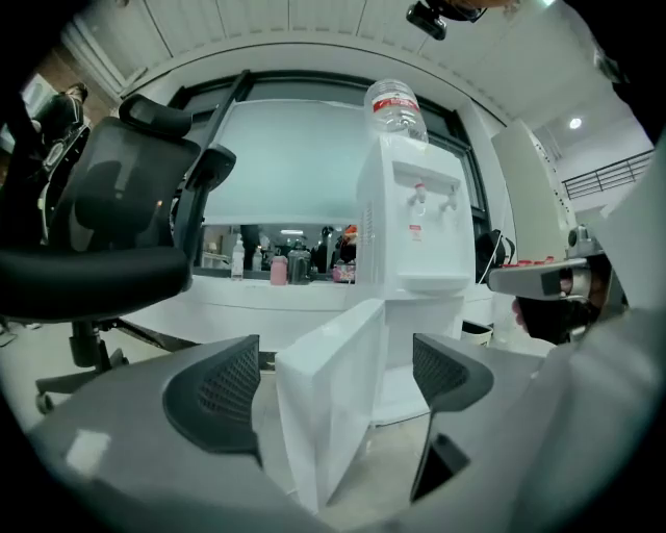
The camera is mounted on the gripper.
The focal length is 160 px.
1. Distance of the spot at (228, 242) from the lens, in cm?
95.4 centimeters.
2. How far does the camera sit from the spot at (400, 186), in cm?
37.5 centimeters.
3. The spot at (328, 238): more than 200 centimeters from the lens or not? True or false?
False.
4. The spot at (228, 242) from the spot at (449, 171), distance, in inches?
48.3 inches.
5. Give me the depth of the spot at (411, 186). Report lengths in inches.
15.0 inches.
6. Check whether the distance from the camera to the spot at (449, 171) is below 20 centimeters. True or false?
False.
